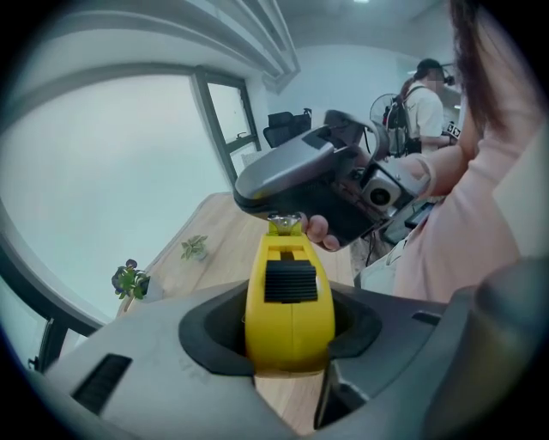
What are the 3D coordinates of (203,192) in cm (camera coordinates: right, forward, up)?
(-67.0, 108.1, 24.7)

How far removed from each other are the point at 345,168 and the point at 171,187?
3.539ft

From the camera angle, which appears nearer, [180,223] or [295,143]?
[295,143]

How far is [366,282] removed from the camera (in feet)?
0.703

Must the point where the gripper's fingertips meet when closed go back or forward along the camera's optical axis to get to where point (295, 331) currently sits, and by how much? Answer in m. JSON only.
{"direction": "back", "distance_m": 0.058}

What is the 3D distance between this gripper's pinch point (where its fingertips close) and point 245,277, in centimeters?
24.4

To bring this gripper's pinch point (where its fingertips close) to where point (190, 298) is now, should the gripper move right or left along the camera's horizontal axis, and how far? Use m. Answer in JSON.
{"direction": "left", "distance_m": 0.057}

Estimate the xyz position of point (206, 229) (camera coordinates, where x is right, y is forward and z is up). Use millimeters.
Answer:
(-291, 494, -45)

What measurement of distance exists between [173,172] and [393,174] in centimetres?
114.7

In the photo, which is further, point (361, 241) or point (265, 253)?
point (361, 241)

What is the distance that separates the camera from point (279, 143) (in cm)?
143.3

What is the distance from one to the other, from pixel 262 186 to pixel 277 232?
0.049 metres

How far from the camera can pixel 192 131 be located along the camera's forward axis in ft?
2.831

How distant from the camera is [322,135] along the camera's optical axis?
9.7 cm

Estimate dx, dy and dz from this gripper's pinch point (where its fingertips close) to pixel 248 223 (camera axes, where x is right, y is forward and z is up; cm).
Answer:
(-11.4, 36.4, 3.5)

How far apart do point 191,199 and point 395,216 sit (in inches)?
47.46

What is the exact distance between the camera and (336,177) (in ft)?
0.398

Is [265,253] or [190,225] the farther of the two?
[190,225]

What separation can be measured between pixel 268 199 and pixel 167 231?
3.405ft

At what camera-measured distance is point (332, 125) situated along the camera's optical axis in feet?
0.320

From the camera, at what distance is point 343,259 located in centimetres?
30.2

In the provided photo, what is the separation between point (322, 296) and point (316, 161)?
81 millimetres

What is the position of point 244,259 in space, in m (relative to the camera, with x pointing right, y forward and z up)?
(-0.092, 0.358, -0.116)

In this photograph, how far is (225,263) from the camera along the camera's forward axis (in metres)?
0.358

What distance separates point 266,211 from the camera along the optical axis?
0.092 meters

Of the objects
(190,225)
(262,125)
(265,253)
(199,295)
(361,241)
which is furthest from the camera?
(262,125)

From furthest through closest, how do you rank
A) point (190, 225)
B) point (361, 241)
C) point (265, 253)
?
point (361, 241)
point (190, 225)
point (265, 253)
